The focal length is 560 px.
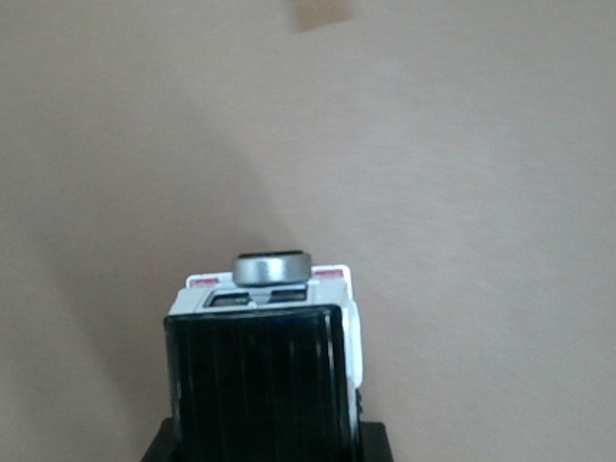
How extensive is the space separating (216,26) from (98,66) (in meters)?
0.045

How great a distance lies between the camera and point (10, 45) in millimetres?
203

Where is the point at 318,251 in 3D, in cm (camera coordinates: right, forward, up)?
(0.4, 20.3, -0.7)

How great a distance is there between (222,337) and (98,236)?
9.3 cm

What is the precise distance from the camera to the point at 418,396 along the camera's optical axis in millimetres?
203

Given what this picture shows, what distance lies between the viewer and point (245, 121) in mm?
204

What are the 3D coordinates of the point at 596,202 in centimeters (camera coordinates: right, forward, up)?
(10.7, 20.5, 1.1)

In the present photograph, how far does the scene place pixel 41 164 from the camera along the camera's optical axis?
202 millimetres

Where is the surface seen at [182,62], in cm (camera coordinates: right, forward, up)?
(-4.6, 20.4, 6.1)

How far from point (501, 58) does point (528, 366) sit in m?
0.114

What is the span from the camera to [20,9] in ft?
0.667

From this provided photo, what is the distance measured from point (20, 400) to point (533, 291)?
19.2 cm

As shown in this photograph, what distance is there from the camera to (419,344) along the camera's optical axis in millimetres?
203

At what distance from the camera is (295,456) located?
132 millimetres

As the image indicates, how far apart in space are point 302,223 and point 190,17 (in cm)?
8.5

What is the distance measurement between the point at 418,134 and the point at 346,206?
3.7 cm

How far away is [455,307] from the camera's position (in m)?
0.204

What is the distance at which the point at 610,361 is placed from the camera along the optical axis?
204 millimetres
